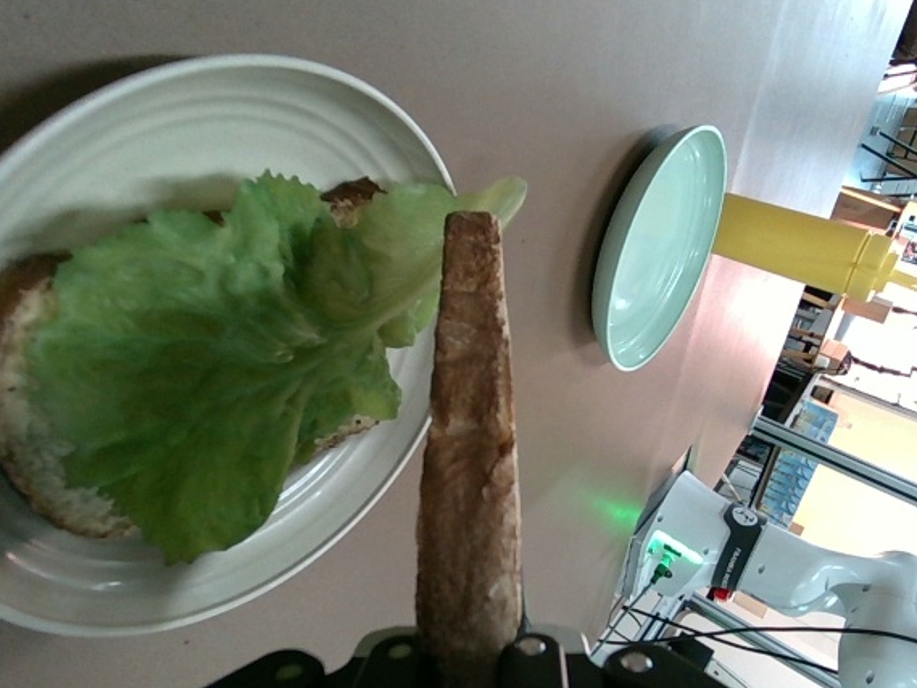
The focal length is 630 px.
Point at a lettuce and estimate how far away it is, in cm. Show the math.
Pixel: (205, 345)
Endpoints: (67, 471), (415, 185)
Size in pixels = sqrt((415 - 67)^2 + (471 - 185)^2) = 450 px
True size: about 13.7 cm
Depth = focal length * true size / size in pixels = 630 * 13.7 / 450 = 19.2 cm
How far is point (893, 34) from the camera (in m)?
1.106
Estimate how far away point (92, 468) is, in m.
0.174
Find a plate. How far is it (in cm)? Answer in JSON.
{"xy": [656, 245], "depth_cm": 52.5}
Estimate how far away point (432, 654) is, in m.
0.116
